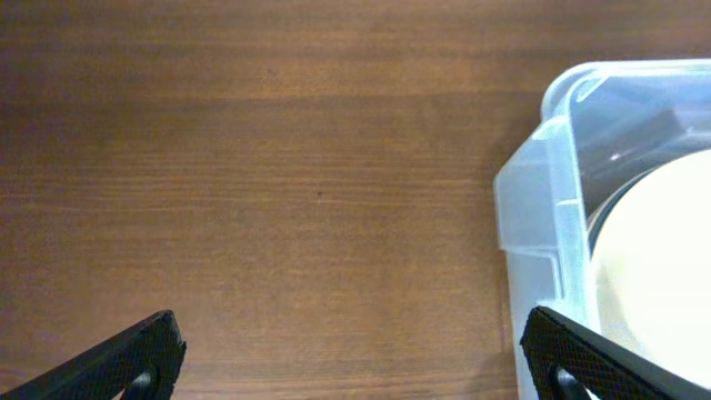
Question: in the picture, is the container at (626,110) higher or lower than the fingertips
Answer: higher

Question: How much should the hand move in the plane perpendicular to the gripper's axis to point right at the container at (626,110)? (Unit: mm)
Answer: right by 170 millimeters / up by 25 millimeters

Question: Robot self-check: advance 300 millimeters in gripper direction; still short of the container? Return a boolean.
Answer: false

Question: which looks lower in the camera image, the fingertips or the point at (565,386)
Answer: the point at (565,386)

